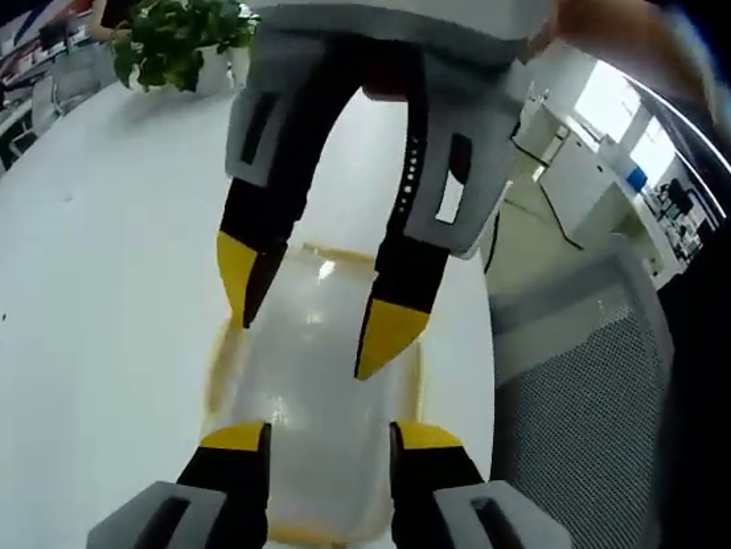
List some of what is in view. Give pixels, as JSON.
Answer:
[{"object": "white table", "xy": [74, 316]}, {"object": "clear container", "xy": [319, 410]}, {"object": "potted plant", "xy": [180, 31]}]

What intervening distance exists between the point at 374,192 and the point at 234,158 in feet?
0.911

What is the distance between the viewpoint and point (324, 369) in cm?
21.5

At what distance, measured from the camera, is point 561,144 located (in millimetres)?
2190

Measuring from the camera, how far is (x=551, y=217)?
7.265 feet

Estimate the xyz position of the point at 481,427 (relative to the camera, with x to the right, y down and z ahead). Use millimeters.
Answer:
(110, 137, 213)

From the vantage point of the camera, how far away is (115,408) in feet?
0.466

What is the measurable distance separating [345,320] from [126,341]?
20.7 cm

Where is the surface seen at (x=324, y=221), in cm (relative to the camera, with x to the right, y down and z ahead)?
(-4.5, -5.9, 30.6)

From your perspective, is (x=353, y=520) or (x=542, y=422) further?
(x=542, y=422)

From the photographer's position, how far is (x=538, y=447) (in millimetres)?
199

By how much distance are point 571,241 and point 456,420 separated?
2.680 m

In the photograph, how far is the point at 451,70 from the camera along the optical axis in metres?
0.062

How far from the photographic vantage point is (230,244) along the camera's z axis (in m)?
0.106

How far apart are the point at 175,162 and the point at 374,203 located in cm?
29.8

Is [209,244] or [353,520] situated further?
[209,244]

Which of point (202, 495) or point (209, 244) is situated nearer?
point (202, 495)

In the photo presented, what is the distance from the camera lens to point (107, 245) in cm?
22.0
